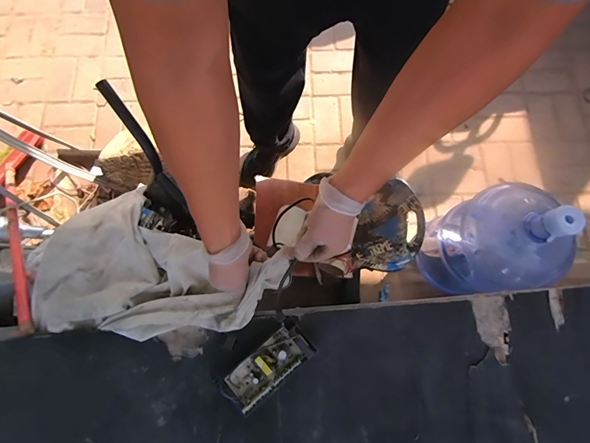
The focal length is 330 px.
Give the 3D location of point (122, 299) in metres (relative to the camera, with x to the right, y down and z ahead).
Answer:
(-0.304, 0.136, 0.585)

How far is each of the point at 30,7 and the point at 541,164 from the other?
1.965 m

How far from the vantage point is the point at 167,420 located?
0.561 meters

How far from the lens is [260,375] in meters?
0.557

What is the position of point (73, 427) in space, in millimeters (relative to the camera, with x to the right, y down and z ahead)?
(-366, 340, 550)

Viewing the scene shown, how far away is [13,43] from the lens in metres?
1.215

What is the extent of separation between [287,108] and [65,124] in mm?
822

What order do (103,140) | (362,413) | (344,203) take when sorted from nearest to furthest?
(344,203) < (362,413) < (103,140)

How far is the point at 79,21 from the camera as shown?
124.1 cm

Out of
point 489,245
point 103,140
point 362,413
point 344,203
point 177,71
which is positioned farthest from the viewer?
point 103,140

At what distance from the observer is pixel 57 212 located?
108.1 cm

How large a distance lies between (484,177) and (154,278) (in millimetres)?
1113

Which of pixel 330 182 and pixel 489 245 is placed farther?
pixel 489 245

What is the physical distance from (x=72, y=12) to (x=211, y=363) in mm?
1414

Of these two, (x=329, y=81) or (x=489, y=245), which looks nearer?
(x=489, y=245)

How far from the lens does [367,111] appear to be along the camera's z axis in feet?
2.642

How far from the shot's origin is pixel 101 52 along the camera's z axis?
1.207m

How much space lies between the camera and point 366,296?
1.053m

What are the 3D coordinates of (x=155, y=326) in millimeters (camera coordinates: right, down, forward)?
(-241, 181, 577)

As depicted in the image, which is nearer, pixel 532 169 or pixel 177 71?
pixel 177 71

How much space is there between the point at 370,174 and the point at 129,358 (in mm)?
519

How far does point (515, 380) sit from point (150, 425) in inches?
24.27

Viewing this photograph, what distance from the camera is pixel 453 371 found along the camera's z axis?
22.12 inches
